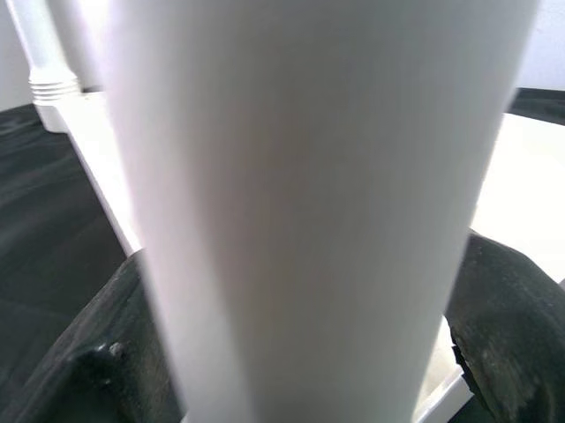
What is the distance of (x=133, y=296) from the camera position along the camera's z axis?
6.5cm

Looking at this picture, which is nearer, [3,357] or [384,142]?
[384,142]

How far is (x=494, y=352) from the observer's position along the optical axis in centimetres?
6.6

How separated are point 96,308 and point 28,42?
45.1 cm

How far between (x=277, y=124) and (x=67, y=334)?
2.04 inches

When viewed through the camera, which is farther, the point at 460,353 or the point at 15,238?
the point at 15,238

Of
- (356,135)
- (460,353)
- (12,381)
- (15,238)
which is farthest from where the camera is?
(15,238)

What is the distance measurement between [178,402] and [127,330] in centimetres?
2.1

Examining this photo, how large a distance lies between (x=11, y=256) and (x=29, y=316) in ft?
0.21

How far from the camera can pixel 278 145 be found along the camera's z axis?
0.144 feet

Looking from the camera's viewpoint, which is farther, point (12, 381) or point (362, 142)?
point (12, 381)

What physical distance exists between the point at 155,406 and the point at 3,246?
0.23 m

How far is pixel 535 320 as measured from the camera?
0.06 metres

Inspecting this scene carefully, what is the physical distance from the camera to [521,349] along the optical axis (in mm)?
61

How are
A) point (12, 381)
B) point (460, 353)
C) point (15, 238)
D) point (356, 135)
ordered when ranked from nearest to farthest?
point (356, 135)
point (460, 353)
point (12, 381)
point (15, 238)

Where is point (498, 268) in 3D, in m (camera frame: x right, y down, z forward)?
(0.040, 0.012, 0.067)

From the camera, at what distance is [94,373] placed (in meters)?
0.06

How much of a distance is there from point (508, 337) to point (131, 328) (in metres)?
0.07

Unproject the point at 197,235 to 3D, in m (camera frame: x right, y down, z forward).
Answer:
(-0.015, 0.005, 0.060)

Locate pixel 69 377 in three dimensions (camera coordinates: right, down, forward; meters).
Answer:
(-0.033, 0.026, 0.054)

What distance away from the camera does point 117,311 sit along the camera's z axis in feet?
0.20

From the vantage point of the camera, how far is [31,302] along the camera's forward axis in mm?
190

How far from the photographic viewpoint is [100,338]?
0.06 m
